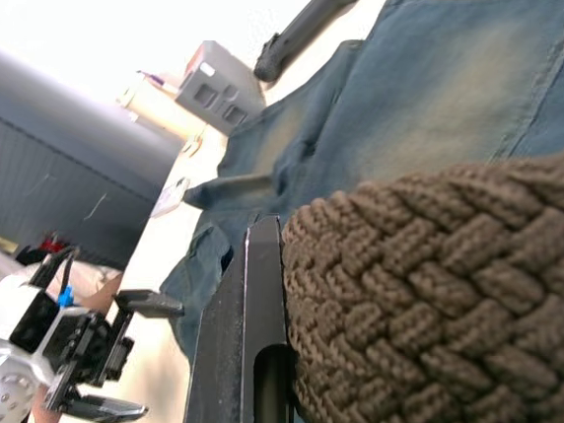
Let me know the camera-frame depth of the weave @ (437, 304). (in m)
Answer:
0.054m or so.
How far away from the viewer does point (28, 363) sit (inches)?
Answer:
That's 11.9in.
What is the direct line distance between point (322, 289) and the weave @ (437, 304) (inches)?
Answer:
Approximately 0.7in.
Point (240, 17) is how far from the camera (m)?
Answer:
Depth: 0.697m.
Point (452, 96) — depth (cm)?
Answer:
The depth is 28.0cm.
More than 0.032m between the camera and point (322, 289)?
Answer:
yes
